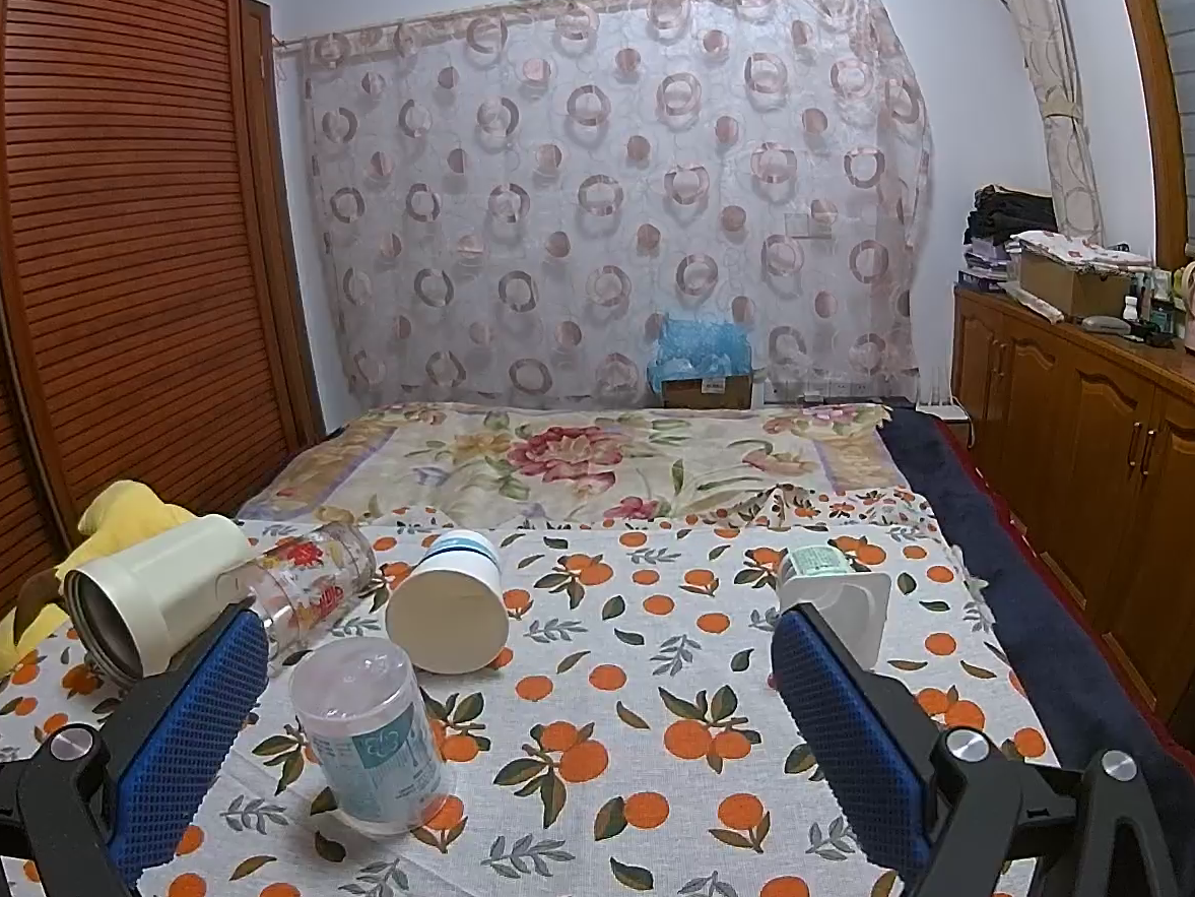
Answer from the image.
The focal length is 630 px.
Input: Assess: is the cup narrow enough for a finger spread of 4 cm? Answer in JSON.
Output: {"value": false}
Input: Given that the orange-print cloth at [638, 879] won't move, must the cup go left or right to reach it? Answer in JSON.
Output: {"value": "right"}
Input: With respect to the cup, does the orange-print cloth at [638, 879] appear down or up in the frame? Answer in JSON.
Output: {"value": "down"}
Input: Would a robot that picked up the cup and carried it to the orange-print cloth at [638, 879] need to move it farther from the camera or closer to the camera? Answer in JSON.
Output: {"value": "closer"}
